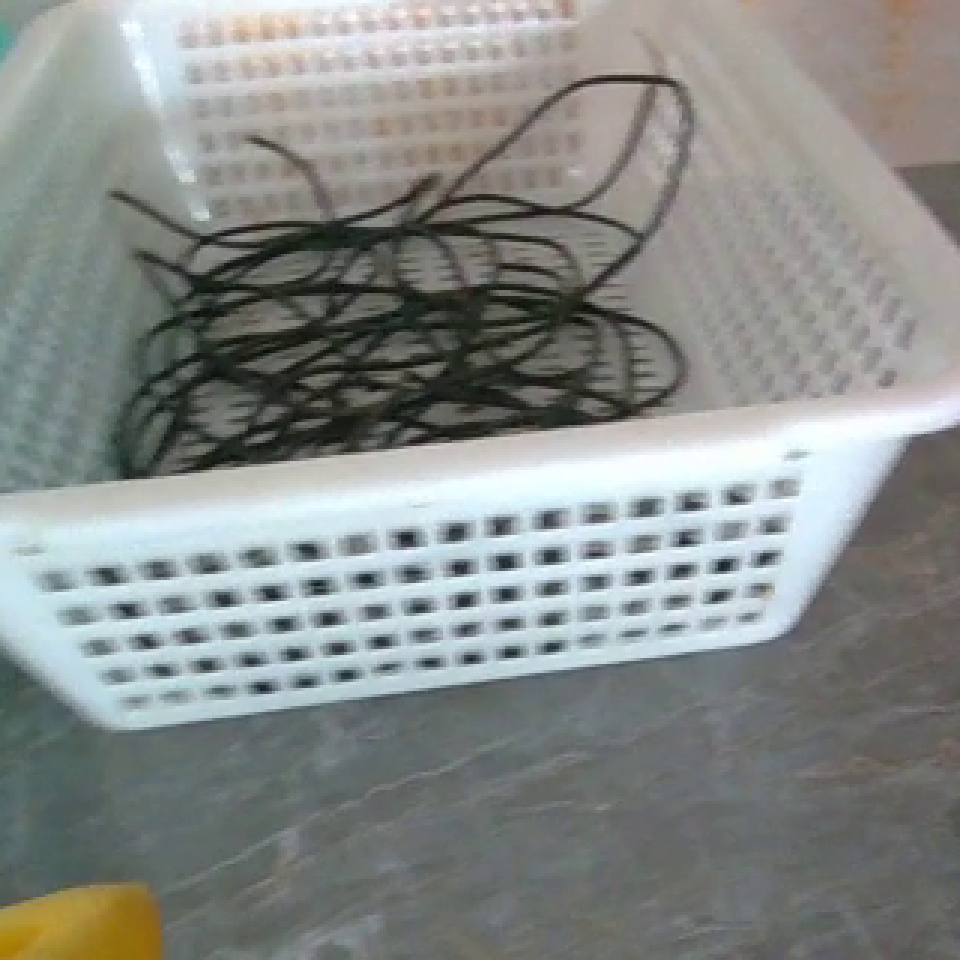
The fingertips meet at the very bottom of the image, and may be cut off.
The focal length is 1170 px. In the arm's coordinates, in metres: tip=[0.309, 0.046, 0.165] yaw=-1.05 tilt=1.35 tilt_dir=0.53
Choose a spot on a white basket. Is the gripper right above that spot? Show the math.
White basket: pixel (423, 587)
Going straight down, the gripper lands: below the image
Error right in the image: about -0.041 m
Error up in the image: about 0.144 m
Image right, in the arm's axes = (cos(yaw), sin(yaw)) = (cos(-1.05), sin(-1.05)) = (0.498, -0.867)
Image up, in the arm's axes = (-sin(yaw), cos(yaw)) = (0.867, 0.498)
Move = error right * image right + error up * image up = -0.041 * (0.498, -0.867) + 0.144 * (0.867, 0.498) = (0.104, 0.107) m
Goal = tip + move = (0.309, 0.046) + (0.104, 0.107) = (0.413, 0.153) m
Length of the move = sqrt(0.104^2 + 0.107^2) = 0.149 m
Lined up (within 0.02 m)? 0.149 >= 0.02, so no
